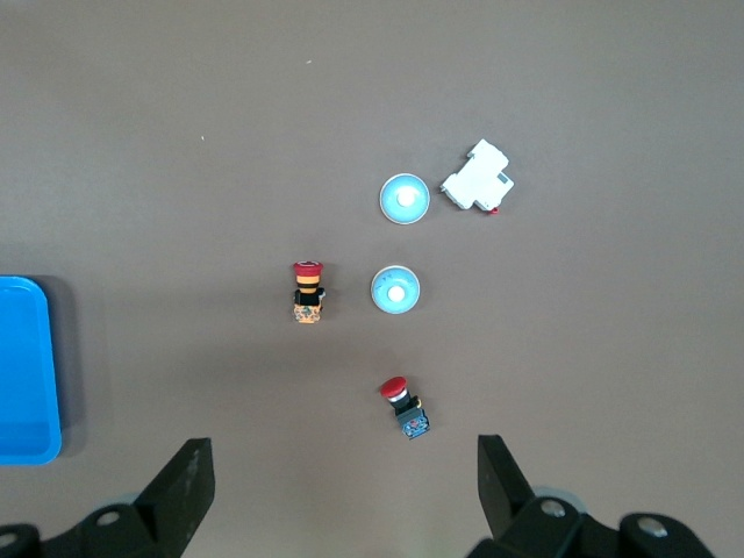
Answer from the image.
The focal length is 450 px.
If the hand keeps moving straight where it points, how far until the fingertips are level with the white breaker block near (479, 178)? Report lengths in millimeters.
400
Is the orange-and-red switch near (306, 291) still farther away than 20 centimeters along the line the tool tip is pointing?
Yes
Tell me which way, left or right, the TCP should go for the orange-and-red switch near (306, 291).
left
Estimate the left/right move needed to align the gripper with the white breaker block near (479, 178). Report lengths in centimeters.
14.2 right
